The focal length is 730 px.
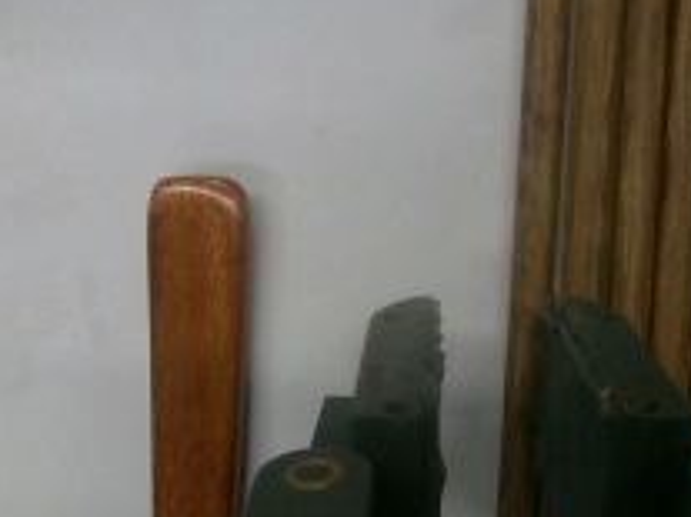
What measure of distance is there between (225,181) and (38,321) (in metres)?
0.042

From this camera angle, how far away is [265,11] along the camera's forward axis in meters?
0.127

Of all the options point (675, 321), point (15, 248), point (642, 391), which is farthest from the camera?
point (15, 248)

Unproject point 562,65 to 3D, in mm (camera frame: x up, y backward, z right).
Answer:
(31, -115, 35)

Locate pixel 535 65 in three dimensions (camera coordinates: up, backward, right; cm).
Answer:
(3.1, -11.5, 3.1)

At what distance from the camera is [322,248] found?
12.3cm

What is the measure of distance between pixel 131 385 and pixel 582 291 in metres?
0.076

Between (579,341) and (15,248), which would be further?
(15,248)

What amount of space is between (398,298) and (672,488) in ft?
0.193

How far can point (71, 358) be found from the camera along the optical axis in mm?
128

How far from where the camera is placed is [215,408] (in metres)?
0.115

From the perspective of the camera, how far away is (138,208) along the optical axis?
5.04 inches

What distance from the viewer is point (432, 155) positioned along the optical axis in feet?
0.397

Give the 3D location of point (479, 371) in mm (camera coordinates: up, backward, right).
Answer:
(-19, -117, 22)

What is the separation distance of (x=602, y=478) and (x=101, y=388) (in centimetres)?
8.7

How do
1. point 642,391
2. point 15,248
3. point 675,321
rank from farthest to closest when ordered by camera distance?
point 15,248 → point 675,321 → point 642,391

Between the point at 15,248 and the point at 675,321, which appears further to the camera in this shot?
the point at 15,248

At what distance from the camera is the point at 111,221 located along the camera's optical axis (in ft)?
0.421

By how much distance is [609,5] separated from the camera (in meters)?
0.114

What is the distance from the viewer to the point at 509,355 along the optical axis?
11.5 centimetres

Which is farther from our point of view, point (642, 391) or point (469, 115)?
point (469, 115)

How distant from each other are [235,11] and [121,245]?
44 mm

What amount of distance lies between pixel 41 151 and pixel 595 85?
9.3 cm
